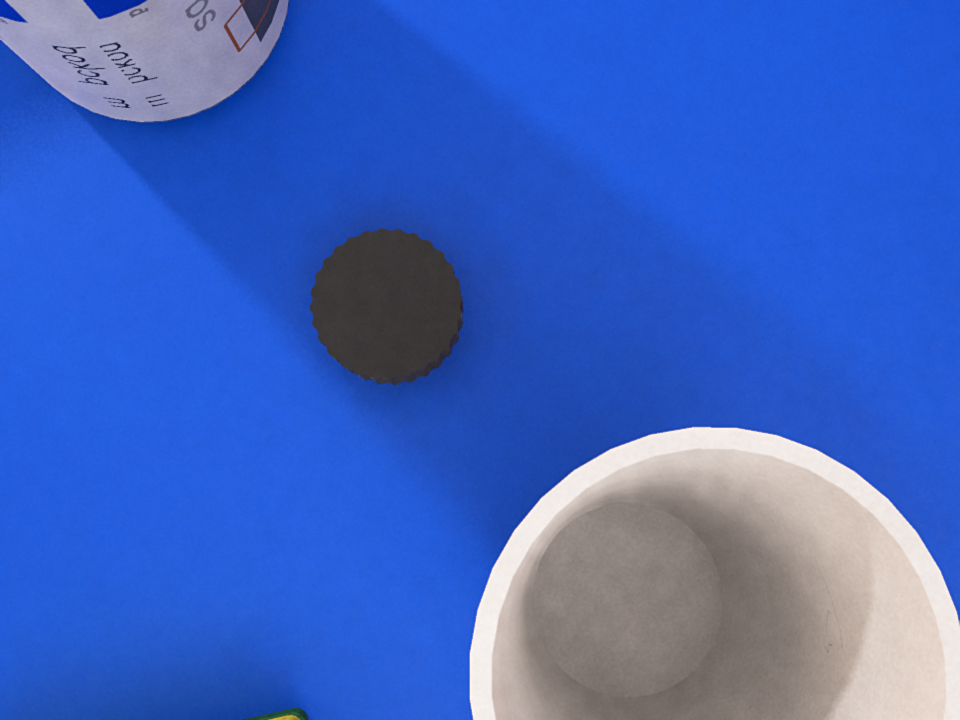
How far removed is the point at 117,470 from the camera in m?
0.236

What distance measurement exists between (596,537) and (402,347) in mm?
61

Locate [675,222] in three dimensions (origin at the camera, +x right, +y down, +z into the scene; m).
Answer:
(0.046, -0.033, 0.243)

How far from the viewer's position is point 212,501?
0.236m

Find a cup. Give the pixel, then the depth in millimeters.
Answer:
(715, 593), 230 millimeters

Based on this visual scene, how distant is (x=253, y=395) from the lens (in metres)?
0.238

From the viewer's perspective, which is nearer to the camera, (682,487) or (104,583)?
(682,487)

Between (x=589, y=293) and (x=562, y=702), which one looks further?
(x=589, y=293)

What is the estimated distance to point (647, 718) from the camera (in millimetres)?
214

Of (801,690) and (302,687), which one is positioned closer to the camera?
(801,690)

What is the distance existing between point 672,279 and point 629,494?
0.190 feet

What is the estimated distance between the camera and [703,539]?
22.9 cm

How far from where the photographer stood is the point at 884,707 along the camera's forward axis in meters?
0.157

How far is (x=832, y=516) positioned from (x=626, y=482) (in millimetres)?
37

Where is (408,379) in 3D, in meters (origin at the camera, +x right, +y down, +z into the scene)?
(-0.016, 0.004, 0.231)

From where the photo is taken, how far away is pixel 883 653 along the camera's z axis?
0.523 ft

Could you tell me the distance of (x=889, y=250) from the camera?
0.795ft

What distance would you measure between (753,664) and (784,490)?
0.195ft
